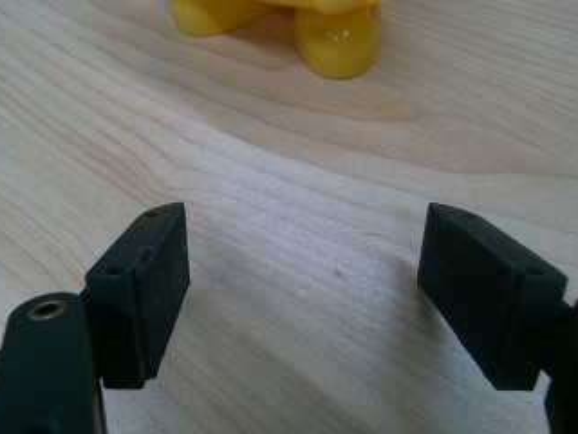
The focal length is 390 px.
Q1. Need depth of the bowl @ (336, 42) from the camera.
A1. Seen from the camera, the bowl @ (336, 42) lies at a depth of 13.8 cm.

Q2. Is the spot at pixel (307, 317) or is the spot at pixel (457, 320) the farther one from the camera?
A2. As for the spot at pixel (307, 317) and the spot at pixel (457, 320), the farther away is the spot at pixel (307, 317).

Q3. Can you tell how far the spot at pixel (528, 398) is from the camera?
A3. From the lens, the spot at pixel (528, 398) is about 9.5 cm away.

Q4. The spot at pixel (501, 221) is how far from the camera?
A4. Measured from the camera, the spot at pixel (501, 221) is 11.8 cm away.

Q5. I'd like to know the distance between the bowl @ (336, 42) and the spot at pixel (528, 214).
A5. The distance separating the bowl @ (336, 42) and the spot at pixel (528, 214) is roughly 8.3 cm.

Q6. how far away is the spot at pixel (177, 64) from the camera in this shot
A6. Measured from the camera, the spot at pixel (177, 64) is 15.4 cm away.

